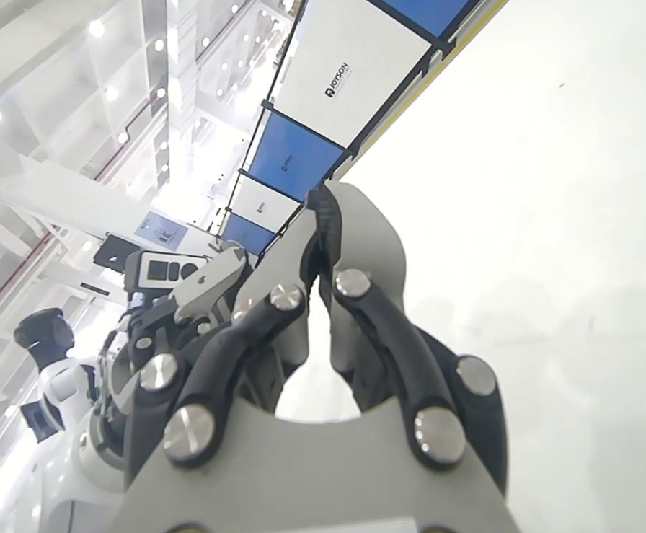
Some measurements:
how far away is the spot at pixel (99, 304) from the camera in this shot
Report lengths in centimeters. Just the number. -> 643.2
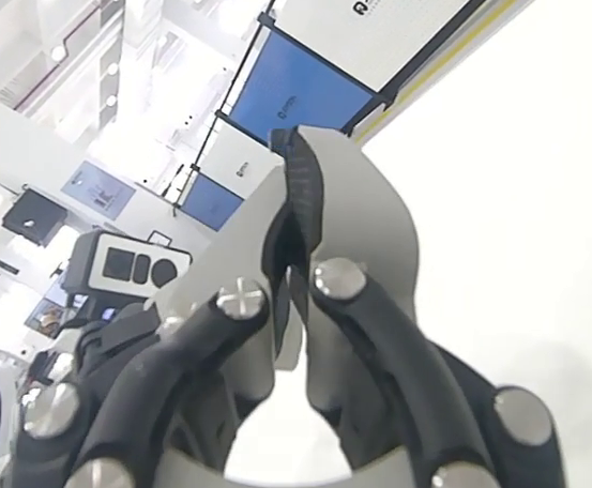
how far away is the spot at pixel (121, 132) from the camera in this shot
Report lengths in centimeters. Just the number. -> 723.8
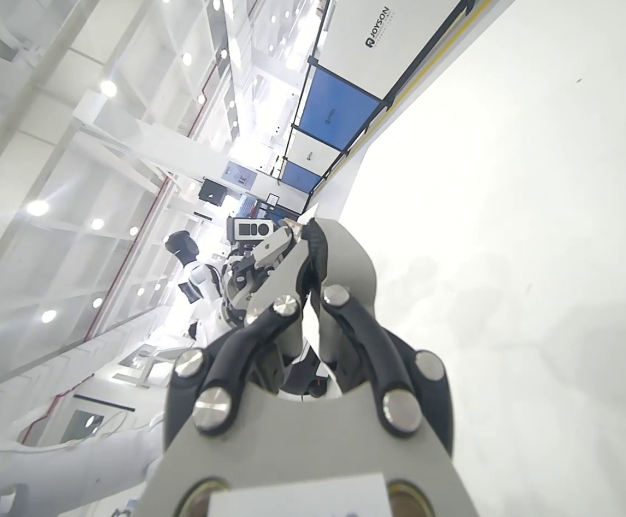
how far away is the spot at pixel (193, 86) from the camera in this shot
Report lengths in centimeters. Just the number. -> 608.3
